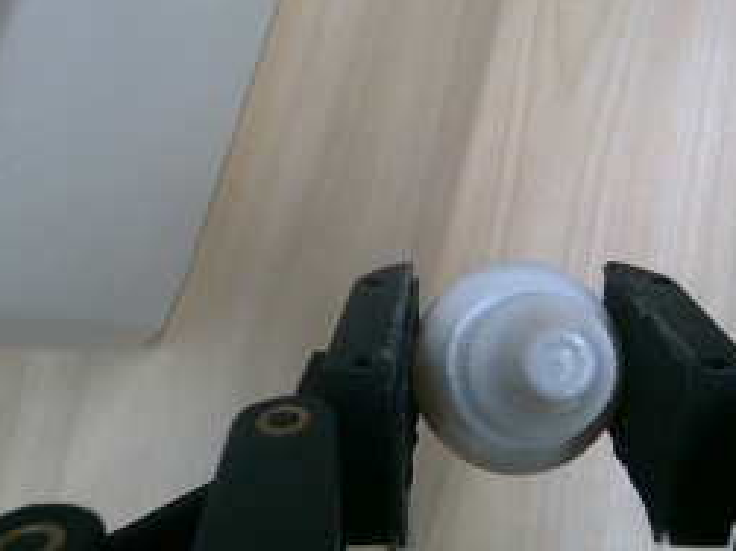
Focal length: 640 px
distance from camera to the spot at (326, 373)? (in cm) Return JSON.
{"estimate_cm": 7.6}

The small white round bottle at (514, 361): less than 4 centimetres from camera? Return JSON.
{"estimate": false}

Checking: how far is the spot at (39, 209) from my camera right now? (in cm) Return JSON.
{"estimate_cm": 12.2}

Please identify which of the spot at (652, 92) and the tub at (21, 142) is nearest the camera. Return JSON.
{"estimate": "tub at (21, 142)"}

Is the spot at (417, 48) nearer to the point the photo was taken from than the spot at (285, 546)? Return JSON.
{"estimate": false}

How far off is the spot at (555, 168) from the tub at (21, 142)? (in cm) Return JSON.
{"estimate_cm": 13.8}

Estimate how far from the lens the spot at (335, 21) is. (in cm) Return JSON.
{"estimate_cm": 20.5}

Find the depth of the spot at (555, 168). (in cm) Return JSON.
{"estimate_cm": 19.0}

